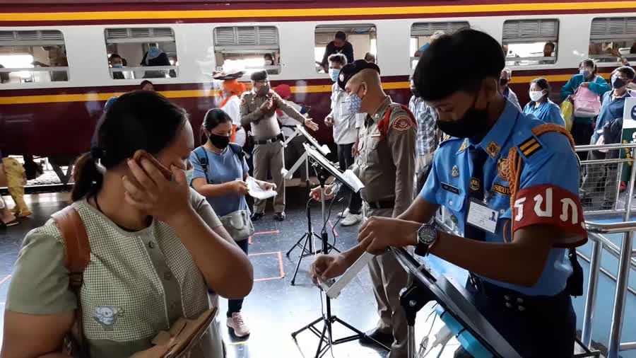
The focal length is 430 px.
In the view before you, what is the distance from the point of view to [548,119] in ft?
15.7

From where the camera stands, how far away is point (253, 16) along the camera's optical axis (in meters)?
6.31

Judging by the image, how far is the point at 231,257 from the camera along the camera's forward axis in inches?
48.1

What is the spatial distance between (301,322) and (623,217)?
3.79 meters

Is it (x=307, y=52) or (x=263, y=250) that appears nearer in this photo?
(x=263, y=250)

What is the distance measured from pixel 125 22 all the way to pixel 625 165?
269 inches

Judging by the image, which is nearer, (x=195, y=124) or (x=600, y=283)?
(x=600, y=283)

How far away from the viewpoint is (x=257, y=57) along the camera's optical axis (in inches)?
259

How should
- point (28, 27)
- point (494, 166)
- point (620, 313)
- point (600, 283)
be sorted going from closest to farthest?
point (494, 166) < point (620, 313) < point (600, 283) < point (28, 27)

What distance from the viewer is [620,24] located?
284 inches

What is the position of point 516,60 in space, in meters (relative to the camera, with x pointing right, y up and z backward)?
(3.34, 1.99, -7.15)

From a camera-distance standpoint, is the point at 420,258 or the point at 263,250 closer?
the point at 420,258

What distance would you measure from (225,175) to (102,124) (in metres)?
1.79

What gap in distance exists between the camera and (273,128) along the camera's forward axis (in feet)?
18.1

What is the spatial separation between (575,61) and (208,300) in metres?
7.89

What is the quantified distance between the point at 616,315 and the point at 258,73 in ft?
14.5

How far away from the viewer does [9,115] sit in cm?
625

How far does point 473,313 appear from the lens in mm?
1095

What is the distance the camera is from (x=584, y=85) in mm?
6398

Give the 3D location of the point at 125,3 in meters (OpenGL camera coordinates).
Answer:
(-2.74, 2.49, -6.06)

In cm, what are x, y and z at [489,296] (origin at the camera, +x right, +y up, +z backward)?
(57, -39, -142)

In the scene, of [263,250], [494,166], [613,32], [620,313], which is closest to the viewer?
[494,166]

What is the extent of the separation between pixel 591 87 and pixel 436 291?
6668 mm
